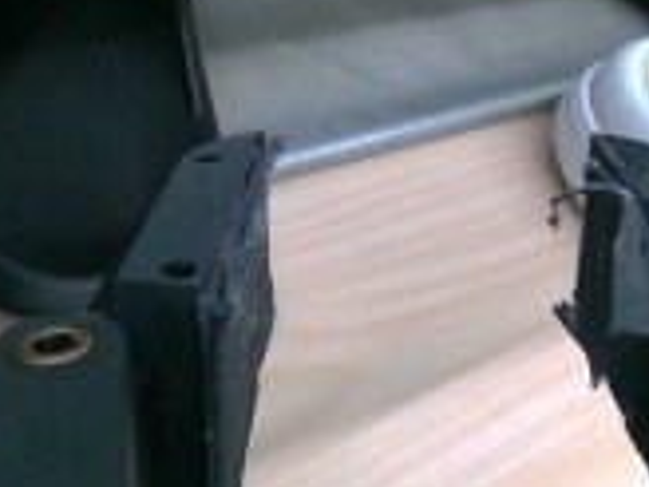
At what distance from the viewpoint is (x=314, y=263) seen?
0.985ft

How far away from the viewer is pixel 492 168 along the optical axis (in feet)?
1.143

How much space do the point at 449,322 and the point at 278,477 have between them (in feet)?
0.267

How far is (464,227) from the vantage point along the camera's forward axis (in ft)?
1.067

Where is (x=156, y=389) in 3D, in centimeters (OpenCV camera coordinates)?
(-1.5, 1.3, 7.9)

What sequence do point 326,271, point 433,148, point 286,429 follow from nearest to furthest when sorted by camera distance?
point 286,429
point 326,271
point 433,148

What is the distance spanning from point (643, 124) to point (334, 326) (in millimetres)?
137

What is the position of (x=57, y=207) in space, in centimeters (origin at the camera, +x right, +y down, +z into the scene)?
(-7.6, -1.1, 24.8)

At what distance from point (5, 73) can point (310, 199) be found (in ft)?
0.370

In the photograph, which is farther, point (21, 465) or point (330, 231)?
point (330, 231)

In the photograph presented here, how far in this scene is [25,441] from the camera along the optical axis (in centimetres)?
6.3

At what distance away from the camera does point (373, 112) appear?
1.132 feet

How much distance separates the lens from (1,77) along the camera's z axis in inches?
10.93

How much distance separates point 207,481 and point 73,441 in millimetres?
22

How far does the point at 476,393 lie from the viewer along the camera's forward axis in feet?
0.926

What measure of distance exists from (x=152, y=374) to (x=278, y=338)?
0.202 m

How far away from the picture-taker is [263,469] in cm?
25.3

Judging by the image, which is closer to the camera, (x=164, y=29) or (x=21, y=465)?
(x=21, y=465)

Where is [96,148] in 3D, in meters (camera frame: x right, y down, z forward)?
(-0.070, -0.030, 0.265)

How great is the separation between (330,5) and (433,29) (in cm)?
4.9

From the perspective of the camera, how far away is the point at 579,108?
0.334 meters

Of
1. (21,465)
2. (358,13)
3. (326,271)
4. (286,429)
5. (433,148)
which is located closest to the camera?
(21,465)

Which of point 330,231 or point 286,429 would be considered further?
point 330,231
